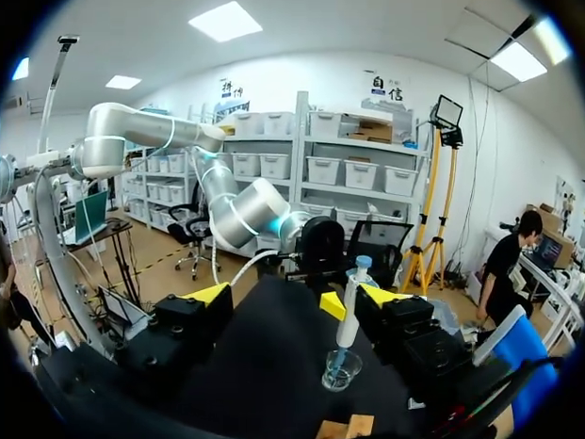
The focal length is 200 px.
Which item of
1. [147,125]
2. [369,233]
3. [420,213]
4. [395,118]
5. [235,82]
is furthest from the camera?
[235,82]

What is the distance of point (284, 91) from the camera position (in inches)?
80.33

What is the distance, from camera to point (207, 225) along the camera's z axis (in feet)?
5.932

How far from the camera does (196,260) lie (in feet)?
6.217

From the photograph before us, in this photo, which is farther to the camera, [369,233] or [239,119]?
[239,119]

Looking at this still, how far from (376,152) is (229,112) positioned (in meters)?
1.947

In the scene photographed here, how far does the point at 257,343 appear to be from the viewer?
15.75 inches

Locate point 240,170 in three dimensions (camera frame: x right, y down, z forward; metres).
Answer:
(-0.526, -0.490, 1.927)

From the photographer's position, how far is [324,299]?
0.242 m

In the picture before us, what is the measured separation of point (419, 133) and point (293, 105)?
4.839ft

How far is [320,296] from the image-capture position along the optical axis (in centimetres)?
25.0

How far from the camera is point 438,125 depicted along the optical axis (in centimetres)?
111.5

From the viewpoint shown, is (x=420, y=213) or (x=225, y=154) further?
(x=225, y=154)

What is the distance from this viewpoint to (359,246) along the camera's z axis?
1.292 metres

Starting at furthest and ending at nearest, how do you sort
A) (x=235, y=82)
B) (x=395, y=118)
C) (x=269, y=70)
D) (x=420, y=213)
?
(x=235, y=82), (x=269, y=70), (x=395, y=118), (x=420, y=213)

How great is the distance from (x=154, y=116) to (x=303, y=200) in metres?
1.615

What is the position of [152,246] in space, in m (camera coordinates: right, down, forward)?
(-1.959, 0.383, 2.256)

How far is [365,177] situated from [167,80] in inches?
144.63

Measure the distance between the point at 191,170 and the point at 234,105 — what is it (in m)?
1.040

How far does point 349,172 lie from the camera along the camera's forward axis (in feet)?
5.240

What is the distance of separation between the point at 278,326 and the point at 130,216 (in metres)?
4.219

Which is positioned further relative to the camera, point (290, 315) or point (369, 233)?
point (369, 233)

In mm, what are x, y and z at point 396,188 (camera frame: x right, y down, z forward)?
(878, -257, 1511)
